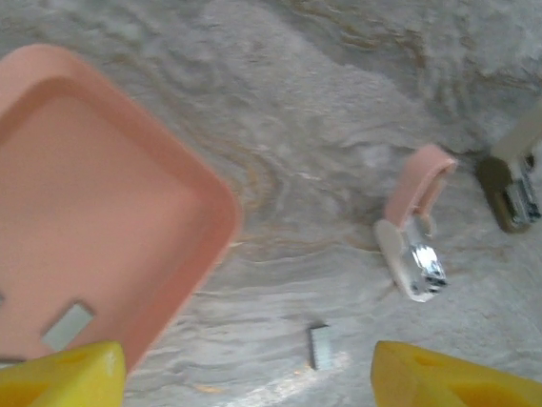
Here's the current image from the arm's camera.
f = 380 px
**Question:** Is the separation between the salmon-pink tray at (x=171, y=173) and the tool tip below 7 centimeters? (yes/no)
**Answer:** no

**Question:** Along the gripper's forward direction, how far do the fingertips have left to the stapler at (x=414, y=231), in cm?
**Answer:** 14.5 centimeters

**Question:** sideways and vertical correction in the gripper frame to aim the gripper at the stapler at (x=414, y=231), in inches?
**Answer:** right: 4.2 inches; down: 1.4 inches

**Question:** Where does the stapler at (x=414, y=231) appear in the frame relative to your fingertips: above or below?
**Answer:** above

